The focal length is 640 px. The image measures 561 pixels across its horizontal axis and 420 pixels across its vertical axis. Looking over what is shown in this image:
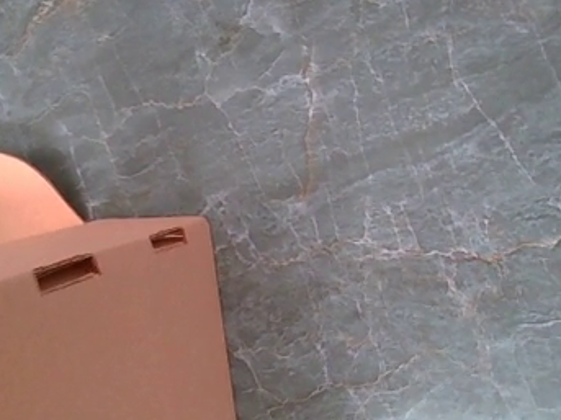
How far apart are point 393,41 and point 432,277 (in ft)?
0.20

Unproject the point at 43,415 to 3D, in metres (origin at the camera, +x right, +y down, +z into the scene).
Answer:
(-0.044, 0.039, 0.117)

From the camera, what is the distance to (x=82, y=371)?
0.425ft

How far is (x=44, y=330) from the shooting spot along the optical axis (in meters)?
0.12

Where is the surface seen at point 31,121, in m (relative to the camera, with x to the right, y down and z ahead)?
(-0.085, -0.030, 0.220)

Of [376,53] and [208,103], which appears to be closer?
[376,53]

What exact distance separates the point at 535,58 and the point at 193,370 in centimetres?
11.9

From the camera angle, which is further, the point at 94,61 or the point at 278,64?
the point at 94,61

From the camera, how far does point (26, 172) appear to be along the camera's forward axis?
8.50 inches

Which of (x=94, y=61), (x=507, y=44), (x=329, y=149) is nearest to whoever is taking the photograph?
(x=507, y=44)

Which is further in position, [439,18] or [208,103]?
[208,103]

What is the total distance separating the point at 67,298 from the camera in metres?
0.13

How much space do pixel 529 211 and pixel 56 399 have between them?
0.12 metres

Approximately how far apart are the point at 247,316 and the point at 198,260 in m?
0.02

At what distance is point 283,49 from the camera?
180 millimetres

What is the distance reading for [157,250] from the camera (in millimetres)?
164

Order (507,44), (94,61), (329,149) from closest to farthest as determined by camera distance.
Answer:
(507,44) → (329,149) → (94,61)

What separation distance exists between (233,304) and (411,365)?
5.7 cm

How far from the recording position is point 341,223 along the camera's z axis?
17.9 cm

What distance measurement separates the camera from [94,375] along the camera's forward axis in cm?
13.3

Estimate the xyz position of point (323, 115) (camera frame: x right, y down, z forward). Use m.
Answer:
(0.012, -0.026, 0.178)

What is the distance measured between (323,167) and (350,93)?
2.1 centimetres

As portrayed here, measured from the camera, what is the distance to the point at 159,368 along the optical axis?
159 millimetres
